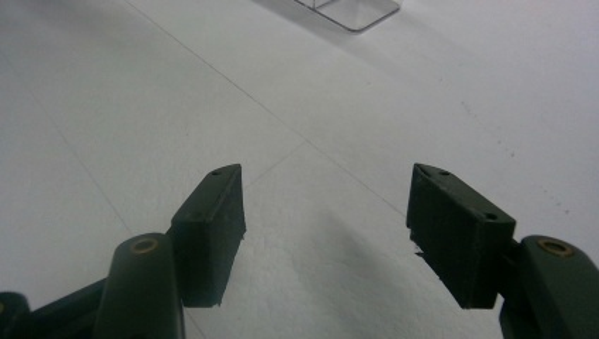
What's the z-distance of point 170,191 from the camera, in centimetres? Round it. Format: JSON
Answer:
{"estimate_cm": 15}
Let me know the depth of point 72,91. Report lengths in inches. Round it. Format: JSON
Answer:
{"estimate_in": 7}
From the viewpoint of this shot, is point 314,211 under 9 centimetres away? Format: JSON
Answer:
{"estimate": false}
